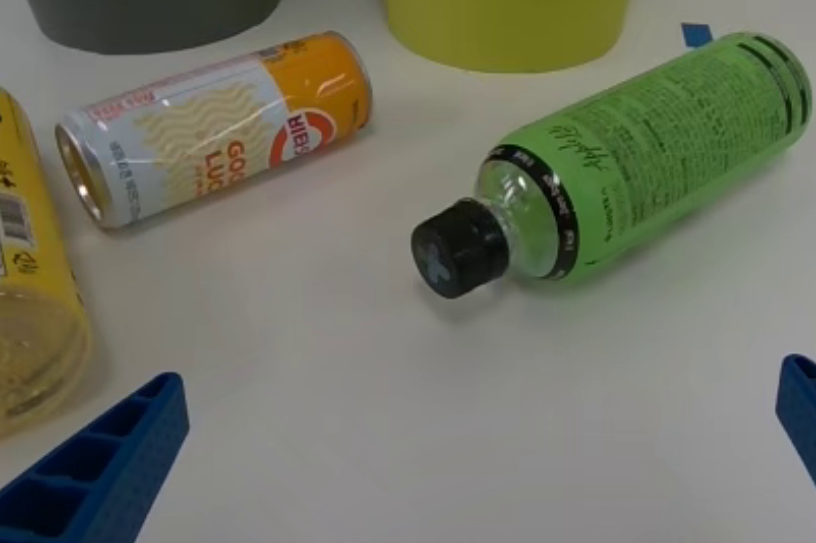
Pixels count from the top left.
length the can seen at (214,131) please
about 0.137 m

Estimate the camera's range to the can seen at (214,131).
about 0.344 m

the can seen at (214,131), width
about 0.053 m

Is the green bottle seen at (646,157)'s width bigger than 0.03 m? Answer yes or no.
yes

Where along the depth axis is the green bottle seen at (646,157), counting from the camera?
about 0.308 m

